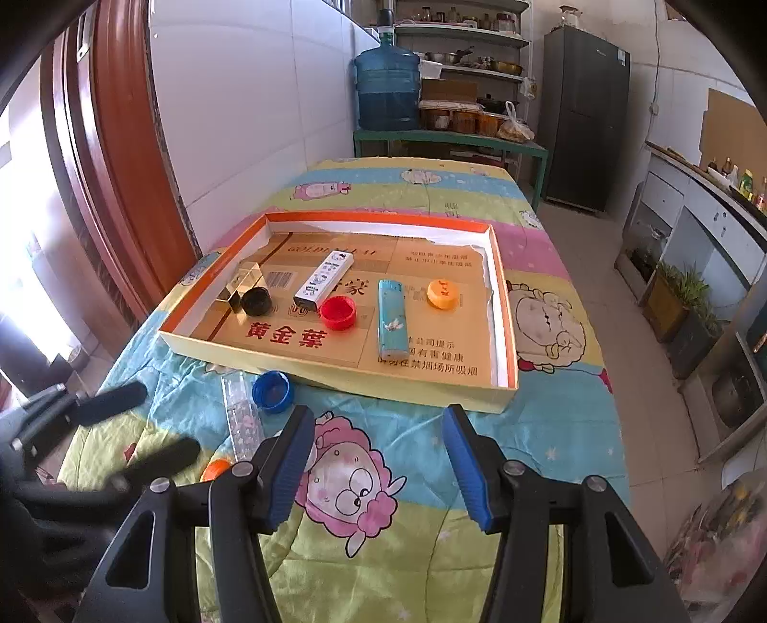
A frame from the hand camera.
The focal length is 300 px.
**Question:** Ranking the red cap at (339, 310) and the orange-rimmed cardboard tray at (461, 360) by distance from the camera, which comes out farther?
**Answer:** The red cap

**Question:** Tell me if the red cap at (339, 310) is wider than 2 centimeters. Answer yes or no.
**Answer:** Yes

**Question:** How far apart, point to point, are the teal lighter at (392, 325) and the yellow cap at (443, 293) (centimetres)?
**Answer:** 6.0 centimeters

